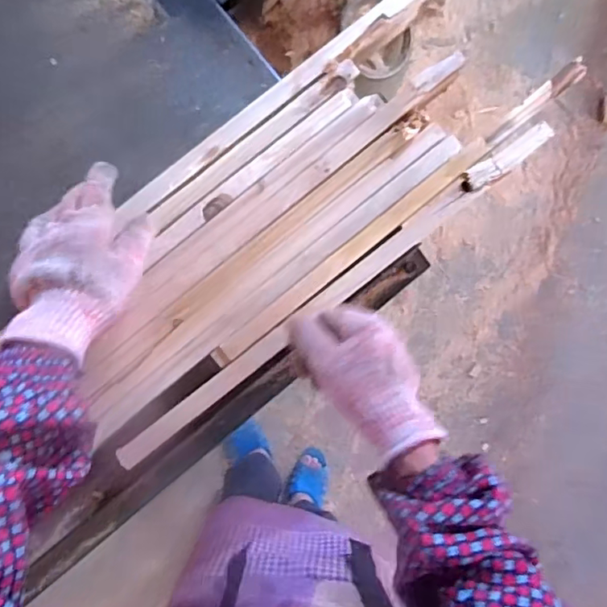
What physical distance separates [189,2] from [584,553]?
4.608 ft

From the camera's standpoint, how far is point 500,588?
13.46 inches

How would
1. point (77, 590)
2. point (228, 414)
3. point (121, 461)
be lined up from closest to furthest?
point (121, 461)
point (228, 414)
point (77, 590)

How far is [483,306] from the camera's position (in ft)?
4.316

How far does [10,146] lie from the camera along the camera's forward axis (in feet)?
1.712

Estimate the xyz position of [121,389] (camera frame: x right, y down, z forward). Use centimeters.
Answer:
(-16.0, 7.5, 46.8)

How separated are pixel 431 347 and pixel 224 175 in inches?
36.75

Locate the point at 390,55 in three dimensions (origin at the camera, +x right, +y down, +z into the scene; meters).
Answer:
(0.108, -0.310, 0.667)

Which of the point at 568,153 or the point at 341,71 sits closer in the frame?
the point at 341,71

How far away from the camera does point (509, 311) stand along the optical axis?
1321 mm

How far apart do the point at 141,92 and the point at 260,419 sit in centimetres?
88.5

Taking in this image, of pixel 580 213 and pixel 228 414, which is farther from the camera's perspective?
pixel 580 213

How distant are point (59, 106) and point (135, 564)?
1161 mm

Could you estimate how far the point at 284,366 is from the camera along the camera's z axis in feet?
1.706

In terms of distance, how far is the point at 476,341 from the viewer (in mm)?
1315

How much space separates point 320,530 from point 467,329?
28.50 inches

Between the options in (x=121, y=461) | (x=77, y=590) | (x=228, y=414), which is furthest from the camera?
(x=77, y=590)

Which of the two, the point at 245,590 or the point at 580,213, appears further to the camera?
the point at 580,213

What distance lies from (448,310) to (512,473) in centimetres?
43.3

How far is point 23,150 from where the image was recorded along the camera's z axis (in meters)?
0.525

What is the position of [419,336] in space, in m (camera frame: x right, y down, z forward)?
(0.283, 0.082, 1.308)

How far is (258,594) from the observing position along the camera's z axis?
0.559 metres

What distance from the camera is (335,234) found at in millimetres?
494
